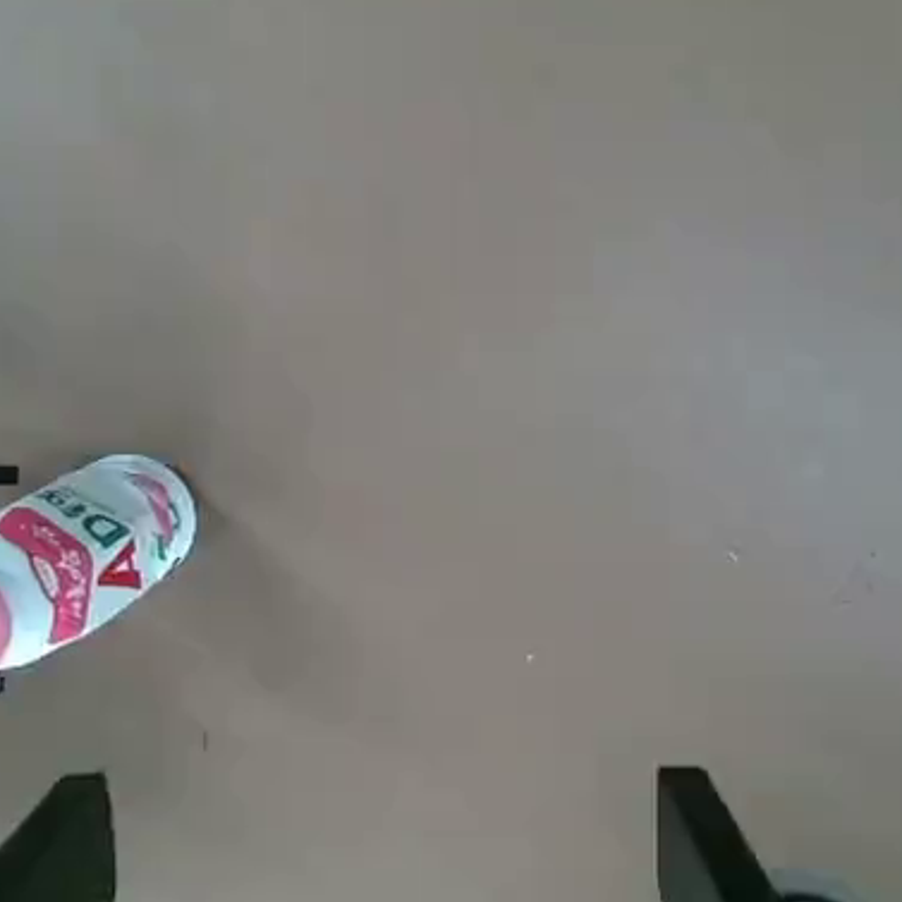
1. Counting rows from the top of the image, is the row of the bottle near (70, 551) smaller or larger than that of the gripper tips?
smaller
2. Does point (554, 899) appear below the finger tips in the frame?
yes
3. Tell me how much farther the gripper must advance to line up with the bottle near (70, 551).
17.3cm
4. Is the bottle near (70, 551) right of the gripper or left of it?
left
